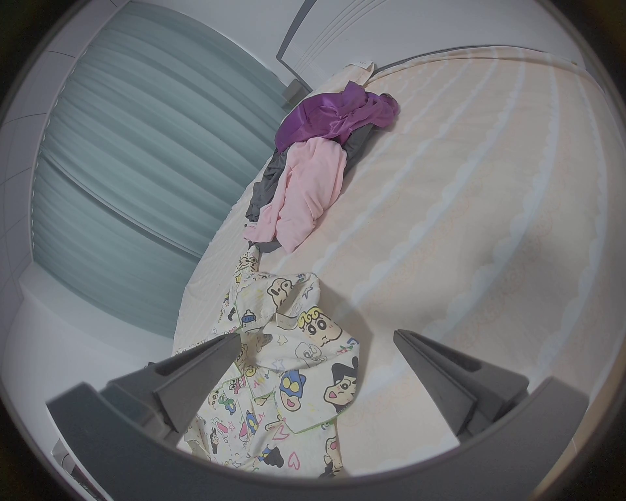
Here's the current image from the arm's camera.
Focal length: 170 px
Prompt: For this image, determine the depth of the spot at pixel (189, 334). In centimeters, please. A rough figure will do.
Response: 61 centimeters.

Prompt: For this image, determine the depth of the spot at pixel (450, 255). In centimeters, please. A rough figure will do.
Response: 12 centimeters.

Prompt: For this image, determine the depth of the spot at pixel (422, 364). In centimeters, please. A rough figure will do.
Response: 6 centimeters.

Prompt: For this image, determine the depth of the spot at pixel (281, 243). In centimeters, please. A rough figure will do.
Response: 31 centimeters.

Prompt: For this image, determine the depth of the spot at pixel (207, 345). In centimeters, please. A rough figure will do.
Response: 7 centimeters.

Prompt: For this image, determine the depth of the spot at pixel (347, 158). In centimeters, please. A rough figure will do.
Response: 27 centimeters.

